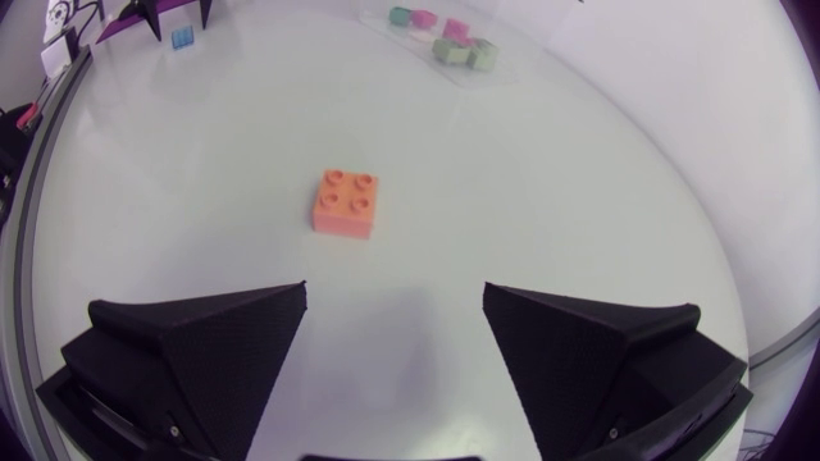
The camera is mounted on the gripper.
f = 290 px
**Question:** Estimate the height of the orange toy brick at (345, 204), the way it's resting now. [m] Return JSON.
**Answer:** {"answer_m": 0.023}

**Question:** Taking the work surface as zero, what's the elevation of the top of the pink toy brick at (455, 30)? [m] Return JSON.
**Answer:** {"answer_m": 0.067}

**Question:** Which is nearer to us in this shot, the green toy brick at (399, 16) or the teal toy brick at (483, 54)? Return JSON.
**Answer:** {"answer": "teal toy brick"}

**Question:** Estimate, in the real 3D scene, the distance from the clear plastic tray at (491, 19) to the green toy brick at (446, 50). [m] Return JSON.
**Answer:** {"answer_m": 0.072}

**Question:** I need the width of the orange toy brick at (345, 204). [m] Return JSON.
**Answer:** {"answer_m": 0.030}

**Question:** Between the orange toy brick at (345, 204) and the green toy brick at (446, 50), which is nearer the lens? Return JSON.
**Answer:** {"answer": "orange toy brick"}

